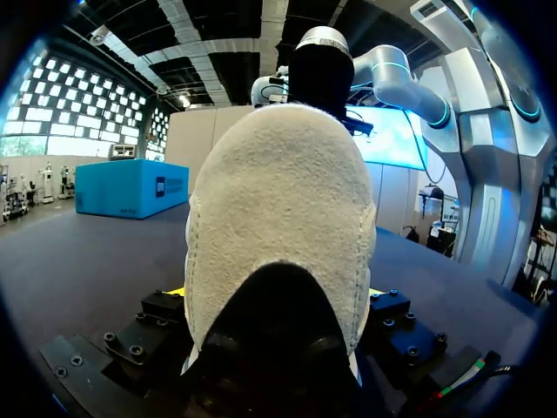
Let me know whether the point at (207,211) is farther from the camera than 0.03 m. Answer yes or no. Yes
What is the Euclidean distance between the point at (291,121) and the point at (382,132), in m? 2.036 m
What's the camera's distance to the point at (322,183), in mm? 65 mm
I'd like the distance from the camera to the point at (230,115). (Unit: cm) 223.0 cm
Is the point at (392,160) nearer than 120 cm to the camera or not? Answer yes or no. No
